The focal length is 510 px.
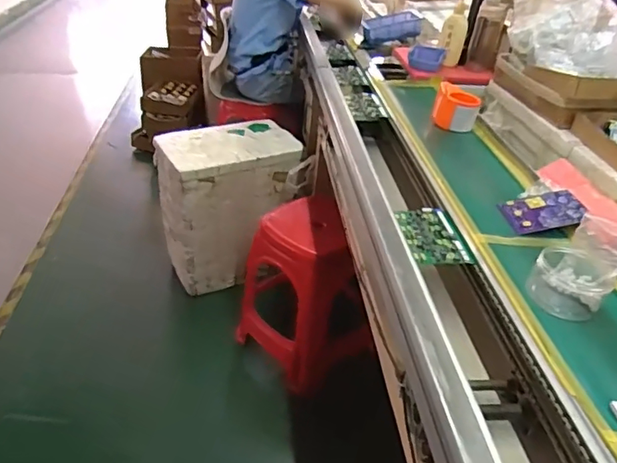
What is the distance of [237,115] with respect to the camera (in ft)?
7.45

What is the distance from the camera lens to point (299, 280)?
1377 millimetres

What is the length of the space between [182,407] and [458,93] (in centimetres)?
108.4

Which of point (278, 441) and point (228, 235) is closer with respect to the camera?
point (278, 441)

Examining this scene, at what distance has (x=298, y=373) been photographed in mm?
1405

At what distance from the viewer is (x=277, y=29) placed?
6.517 feet

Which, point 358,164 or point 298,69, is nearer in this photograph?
point 358,164

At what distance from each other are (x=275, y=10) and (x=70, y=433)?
1.60 metres

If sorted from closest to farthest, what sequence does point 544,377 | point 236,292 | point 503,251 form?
point 544,377 < point 503,251 < point 236,292

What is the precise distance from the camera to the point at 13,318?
161.6 cm

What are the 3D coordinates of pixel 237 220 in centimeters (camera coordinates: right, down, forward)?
(-24.0, -3.3, 168.7)

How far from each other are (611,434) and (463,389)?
150 mm

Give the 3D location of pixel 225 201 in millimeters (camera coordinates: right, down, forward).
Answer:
(-269, -93, 1618)

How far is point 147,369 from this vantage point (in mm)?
1599

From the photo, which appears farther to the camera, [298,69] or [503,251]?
[298,69]

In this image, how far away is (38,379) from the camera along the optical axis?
144.0cm

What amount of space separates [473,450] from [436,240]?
0.40 meters

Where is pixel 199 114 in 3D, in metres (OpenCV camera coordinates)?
(-0.581, -0.609, 2.697)

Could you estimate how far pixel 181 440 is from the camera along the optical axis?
1288 mm

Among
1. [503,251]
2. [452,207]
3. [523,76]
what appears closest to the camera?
[503,251]

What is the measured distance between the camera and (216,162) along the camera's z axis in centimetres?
155.7

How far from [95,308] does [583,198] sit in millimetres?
1426

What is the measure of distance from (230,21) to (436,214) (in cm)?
149.4
